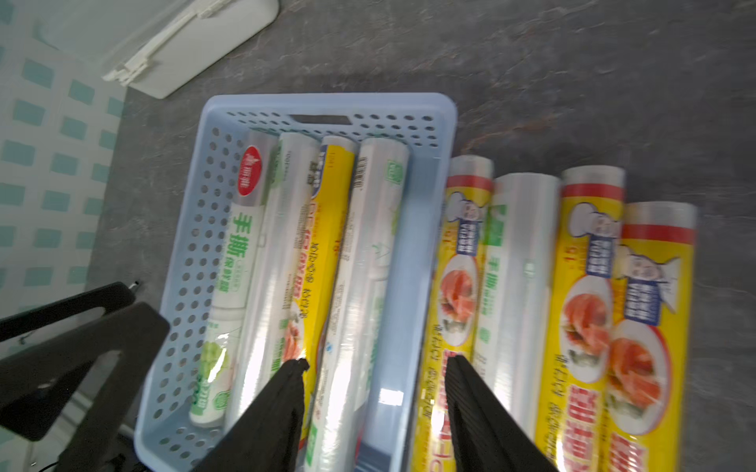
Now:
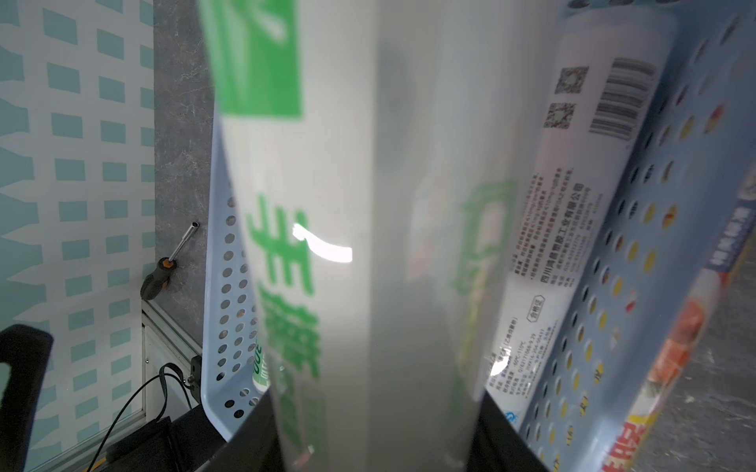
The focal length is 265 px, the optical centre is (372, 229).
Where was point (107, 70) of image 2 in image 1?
[64, 148]
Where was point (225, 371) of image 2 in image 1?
[163, 408]
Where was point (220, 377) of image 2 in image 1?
[158, 414]
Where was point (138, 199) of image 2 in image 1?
[66, 266]
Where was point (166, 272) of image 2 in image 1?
hidden
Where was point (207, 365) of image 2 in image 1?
[146, 403]
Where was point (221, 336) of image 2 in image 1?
[164, 371]
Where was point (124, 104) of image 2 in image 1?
[74, 176]
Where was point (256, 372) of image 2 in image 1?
[195, 403]
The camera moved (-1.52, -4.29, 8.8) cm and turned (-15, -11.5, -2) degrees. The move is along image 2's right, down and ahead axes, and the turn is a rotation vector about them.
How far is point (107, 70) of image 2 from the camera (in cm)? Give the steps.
Same point in image 1: (64, 148)
Lens distortion: small, but non-square pixels can throw off triangulation
Depth ~ 40.8 cm
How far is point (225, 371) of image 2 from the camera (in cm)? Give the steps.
Same point in image 1: (163, 408)
Lens distortion: small, but non-square pixels can throw off triangulation
Depth ~ 25.7 cm
